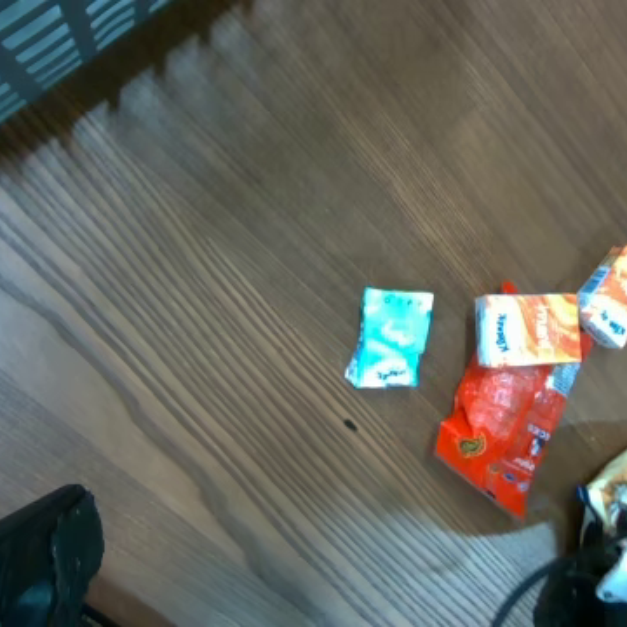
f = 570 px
the red pouch left or right of hand: right
the orange carton at x=622, y=289 lateral displacement from the fingertips: right: 8 inches
the red pouch z-depth: 17 inches
the orange carton at x=622, y=289 approach-axis distance ahead of gripper: 14 inches
